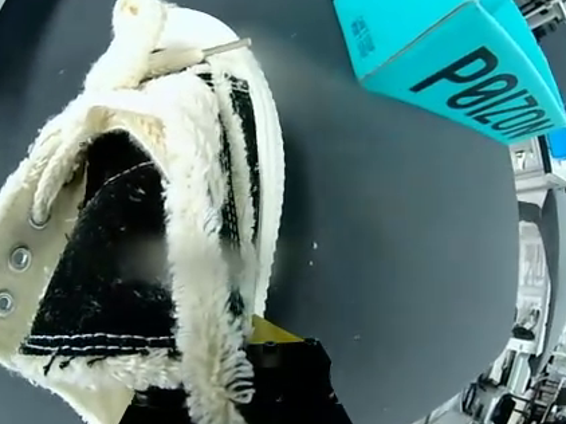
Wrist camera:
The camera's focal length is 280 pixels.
distance from camera to the spot at pixel (360, 232) (centimetres): 24.0
the spot at pixel (35, 110) depth value (centimetres): 14.3
depth to the spot at pixel (301, 87) (centimetres): 23.3
deeper object, the spot at pixel (401, 4) vs the spot at pixel (52, 70): spot at pixel (401, 4)
d_depth(the spot at pixel (356, 320), the spot at pixel (27, 129)) (centimetres): 9.2
